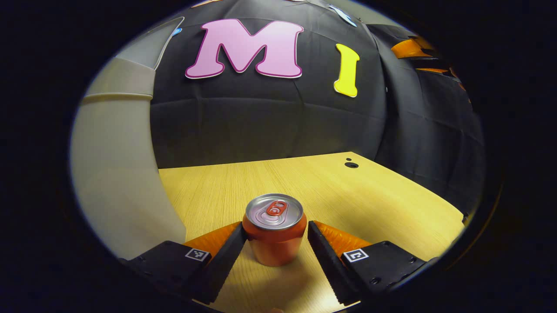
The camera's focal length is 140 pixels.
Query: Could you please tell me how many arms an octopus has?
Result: An octopus has eight arms.
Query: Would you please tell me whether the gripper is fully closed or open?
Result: The gripper is open, with its fingers apart on either side of the can.
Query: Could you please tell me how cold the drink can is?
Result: I'm sorry, but I can't tell the can's temperature from a photo.
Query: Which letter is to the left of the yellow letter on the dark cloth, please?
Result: The pink letter M.
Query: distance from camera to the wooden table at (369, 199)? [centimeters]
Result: about 31.1 cm
